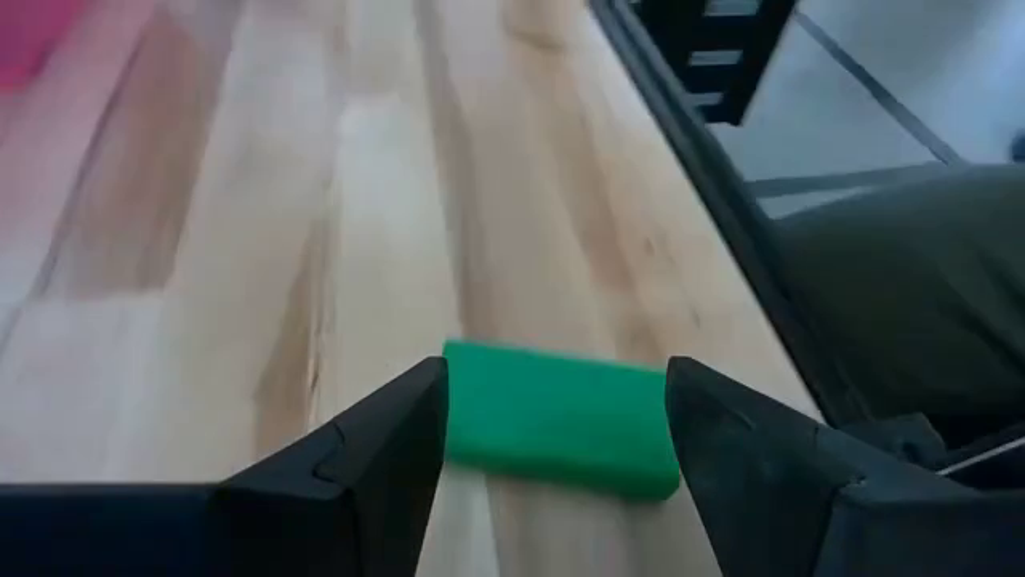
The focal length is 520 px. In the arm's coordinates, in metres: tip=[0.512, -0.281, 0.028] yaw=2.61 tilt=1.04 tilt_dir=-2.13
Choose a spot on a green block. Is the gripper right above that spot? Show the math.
Green block: pixel (556, 417)
Going straight down, the gripper lands at: (553, 429)
Offset right in the picture ~ 0.000 m
Offset up in the picture ~ 0.004 m
Picture right, in the arm's axes = (cos(yaw), sin(yaw)) = (cos(2.61), sin(2.61)) = (-0.862, 0.507)
Picture up, in the arm's axes = (-sin(yaw), cos(yaw)) = (-0.507, -0.862)
Move = offset right * picture right + offset up * picture up = 0.000 * (-0.862, 0.507) + 0.004 * (-0.507, -0.862) = (-0.002, -0.003) m
New position = tip + move = (0.512, -0.281) + (-0.002, -0.003) = (0.510, -0.284) m
Distance to move = sqrt((-0.002)**2 + (-0.003)**2) = 0.004 m
Lined up (within 0.02 m)? 0.004 < 0.02, so yes
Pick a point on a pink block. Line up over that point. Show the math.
Pink block: pixel (29, 42)
Going straight down, the gripper lands at: (553, 429)
Offset right in the picture ~ -0.221 m
Offset up in the picture ~ 0.171 m
Picture right, in the arm's axes = (cos(yaw), sin(yaw)) = (cos(2.61), sin(2.61)) = (-0.862, 0.507)
Picture up, in the arm's axes = (-sin(yaw), cos(yaw)) = (-0.507, -0.862)
Move = offset right * picture right + offset up * picture up = -0.221 * (-0.862, 0.507) + 0.171 * (-0.507, -0.862) = (0.104, -0.259) m
New position = tip + move = (0.512, -0.281) + (0.104, -0.259) = (0.616, -0.540) m
Distance to move = sqrt(0.104**2 + (-0.259)**2) = 0.279 m
Lined up to begin with (within 0.02 m)? 0.279 >= 0.02, so no
